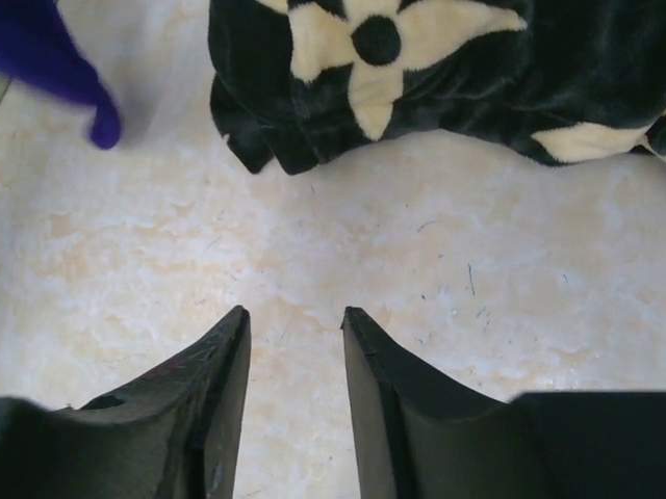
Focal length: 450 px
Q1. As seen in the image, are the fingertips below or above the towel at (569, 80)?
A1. below

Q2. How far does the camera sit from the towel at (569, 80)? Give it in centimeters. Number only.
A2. 24.7

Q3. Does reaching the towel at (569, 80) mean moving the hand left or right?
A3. right

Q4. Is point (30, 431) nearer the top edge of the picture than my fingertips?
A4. no

